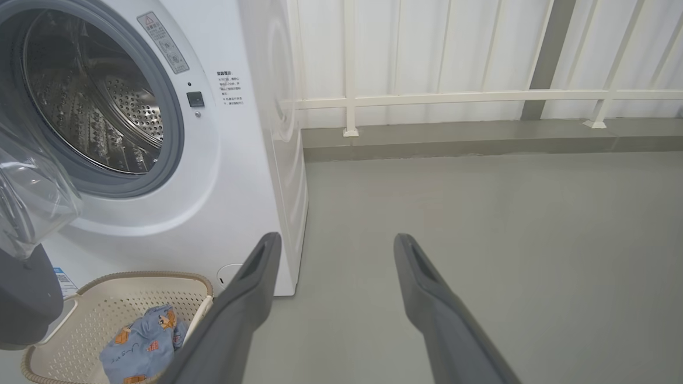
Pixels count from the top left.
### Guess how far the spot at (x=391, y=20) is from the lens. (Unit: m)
~1.26 m

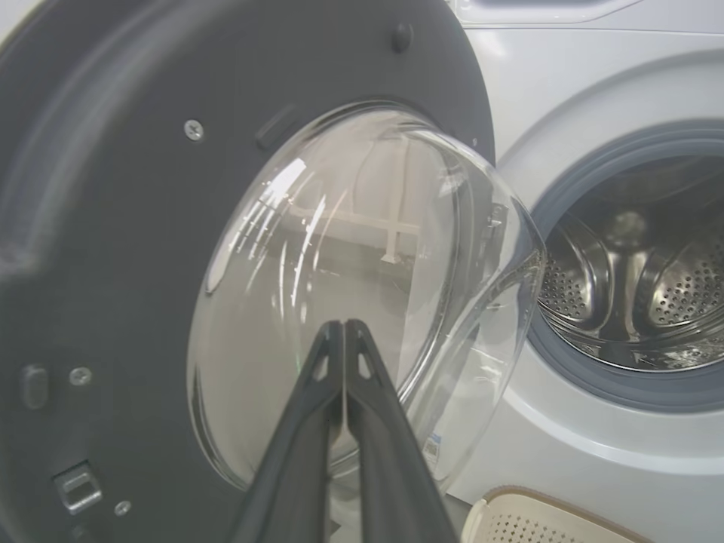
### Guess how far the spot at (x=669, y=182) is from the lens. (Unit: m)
~0.63 m

